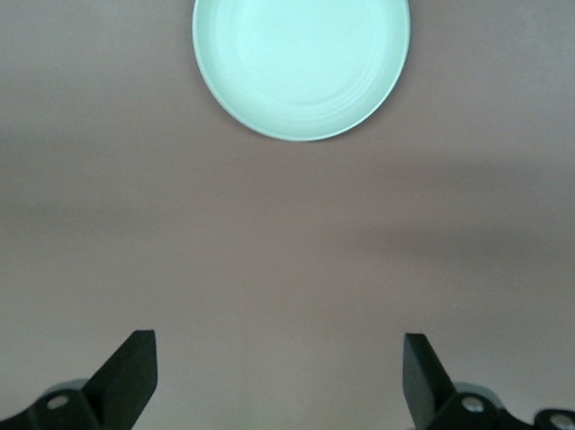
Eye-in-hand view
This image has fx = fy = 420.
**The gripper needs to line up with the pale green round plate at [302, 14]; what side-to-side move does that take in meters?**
right 0.004

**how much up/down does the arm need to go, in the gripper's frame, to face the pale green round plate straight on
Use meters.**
up 0.213

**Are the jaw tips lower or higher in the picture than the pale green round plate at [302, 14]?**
lower

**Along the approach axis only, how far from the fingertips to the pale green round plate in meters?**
0.314

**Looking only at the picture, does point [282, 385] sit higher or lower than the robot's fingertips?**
lower

